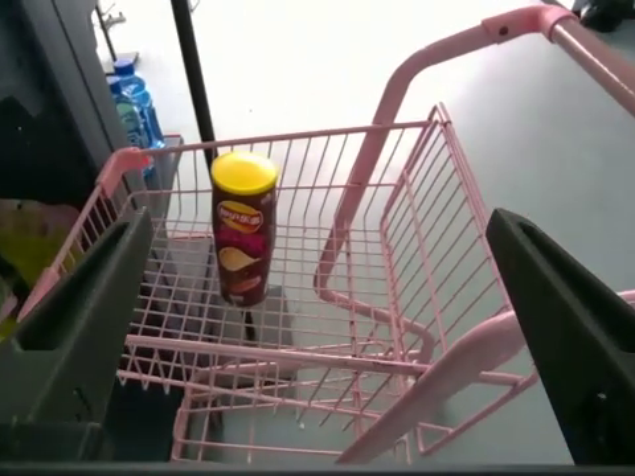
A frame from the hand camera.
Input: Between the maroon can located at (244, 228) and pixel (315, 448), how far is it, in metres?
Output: 0.789 m.
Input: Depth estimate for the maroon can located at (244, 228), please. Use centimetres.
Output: 47.5 cm.
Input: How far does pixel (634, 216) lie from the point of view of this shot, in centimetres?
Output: 161.7 cm.
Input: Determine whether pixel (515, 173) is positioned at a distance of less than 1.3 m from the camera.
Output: No.
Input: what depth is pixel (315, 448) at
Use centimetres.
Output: 105.9 cm.
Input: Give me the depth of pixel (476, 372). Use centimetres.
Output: 30.2 cm.
